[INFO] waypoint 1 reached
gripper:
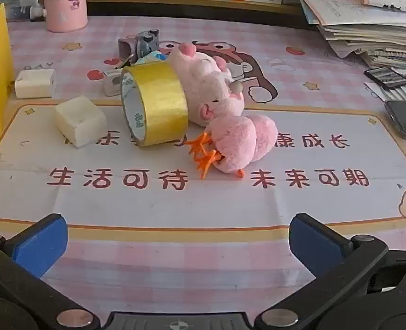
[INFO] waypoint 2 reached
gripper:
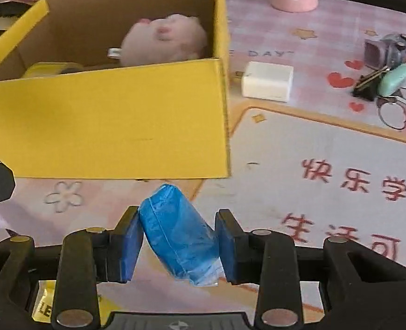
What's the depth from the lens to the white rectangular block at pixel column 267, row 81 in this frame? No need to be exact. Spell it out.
Thirty-six centimetres
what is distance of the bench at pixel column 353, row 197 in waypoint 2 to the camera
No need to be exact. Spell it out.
Twenty-eight centimetres
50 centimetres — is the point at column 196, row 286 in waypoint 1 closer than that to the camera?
Yes
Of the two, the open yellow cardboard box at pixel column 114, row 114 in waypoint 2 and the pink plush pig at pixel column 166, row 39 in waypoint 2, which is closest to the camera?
The open yellow cardboard box
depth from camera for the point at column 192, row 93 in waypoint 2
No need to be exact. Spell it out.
Twenty-four centimetres
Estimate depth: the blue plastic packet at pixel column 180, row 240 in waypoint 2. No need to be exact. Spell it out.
Thirteen centimetres
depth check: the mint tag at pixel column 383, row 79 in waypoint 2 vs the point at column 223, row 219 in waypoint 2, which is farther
The mint tag at pixel column 383, row 79 in waypoint 2
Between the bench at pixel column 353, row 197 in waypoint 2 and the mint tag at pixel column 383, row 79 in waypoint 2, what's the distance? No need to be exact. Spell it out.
Sixteen centimetres
